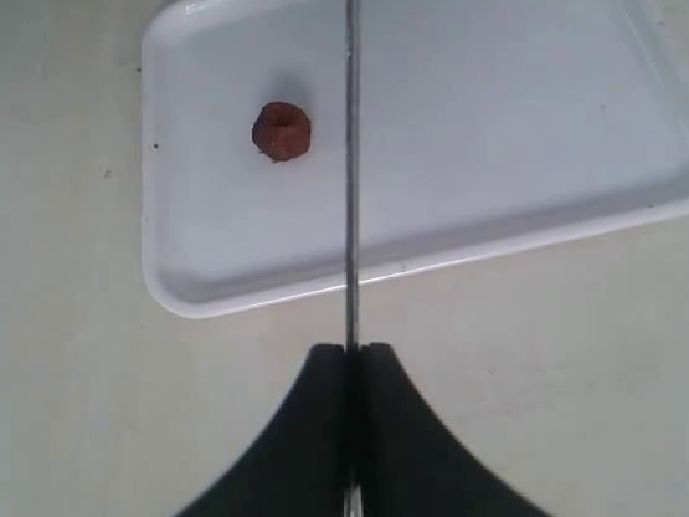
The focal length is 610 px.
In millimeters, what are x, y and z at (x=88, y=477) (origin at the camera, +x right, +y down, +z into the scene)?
(-104, 89, 258)

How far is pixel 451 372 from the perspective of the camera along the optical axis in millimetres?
249

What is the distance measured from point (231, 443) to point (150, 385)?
45mm

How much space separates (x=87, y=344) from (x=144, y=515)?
0.079 m

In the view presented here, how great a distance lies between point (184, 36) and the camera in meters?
0.344

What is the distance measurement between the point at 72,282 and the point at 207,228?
70 millimetres

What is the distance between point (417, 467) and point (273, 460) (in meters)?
0.018

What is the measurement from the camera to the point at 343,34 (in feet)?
1.068

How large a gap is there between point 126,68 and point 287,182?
0.130 m

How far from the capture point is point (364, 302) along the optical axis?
26.6 cm

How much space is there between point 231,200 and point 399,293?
0.095 m

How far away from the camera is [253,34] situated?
33.6cm

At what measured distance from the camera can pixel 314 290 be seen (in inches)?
10.40

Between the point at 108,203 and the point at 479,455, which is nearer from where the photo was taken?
the point at 479,455

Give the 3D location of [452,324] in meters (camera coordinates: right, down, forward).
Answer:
(0.045, 0.027, 0.256)

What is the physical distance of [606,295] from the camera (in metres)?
0.250

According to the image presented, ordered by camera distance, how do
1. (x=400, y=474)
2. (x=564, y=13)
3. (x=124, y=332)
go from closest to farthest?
(x=400, y=474), (x=124, y=332), (x=564, y=13)

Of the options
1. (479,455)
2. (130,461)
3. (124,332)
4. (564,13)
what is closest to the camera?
(479,455)

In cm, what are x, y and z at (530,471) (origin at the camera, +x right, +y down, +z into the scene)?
(6.8, 7.7, 23.1)

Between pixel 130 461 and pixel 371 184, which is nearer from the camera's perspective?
pixel 130 461

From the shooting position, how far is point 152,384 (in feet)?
0.882

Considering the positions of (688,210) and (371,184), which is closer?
(688,210)

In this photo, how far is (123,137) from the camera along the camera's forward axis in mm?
326
